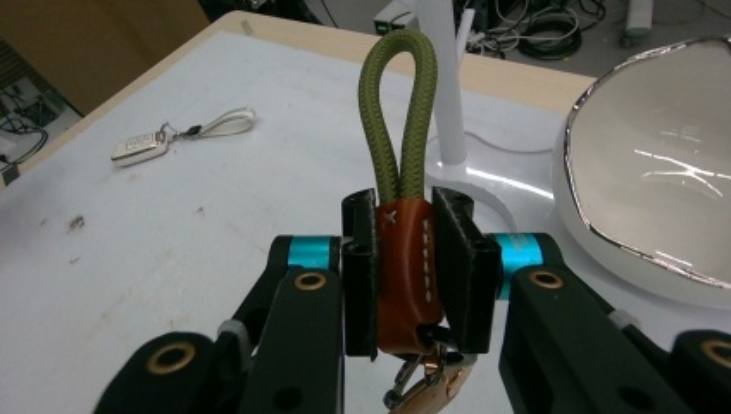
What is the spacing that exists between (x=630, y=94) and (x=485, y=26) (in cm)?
147.3

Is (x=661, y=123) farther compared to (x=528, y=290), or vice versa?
(x=661, y=123)

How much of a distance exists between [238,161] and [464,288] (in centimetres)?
36.0

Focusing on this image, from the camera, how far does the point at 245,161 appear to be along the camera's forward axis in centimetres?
39.3

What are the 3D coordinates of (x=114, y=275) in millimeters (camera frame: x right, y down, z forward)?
(-231, 64, 343)

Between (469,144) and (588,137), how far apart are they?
0.335 feet

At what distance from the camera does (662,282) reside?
17.4 cm

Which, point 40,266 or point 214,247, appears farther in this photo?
point 40,266

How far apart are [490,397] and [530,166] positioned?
16.5cm

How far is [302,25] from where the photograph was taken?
58.2cm

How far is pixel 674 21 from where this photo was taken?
49.76 inches

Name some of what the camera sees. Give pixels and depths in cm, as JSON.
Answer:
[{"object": "bowl", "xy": [664, 173], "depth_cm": 22.8}, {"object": "keychain", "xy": [404, 268], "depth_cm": 9.1}]

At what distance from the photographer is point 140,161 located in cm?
43.8

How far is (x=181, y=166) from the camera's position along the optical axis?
416 millimetres

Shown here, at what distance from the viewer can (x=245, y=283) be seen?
30.1cm

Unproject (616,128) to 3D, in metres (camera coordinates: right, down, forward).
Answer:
(0.152, -0.047, 0.225)

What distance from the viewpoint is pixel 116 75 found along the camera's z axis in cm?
164.7

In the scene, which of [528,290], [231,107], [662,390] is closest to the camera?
[662,390]
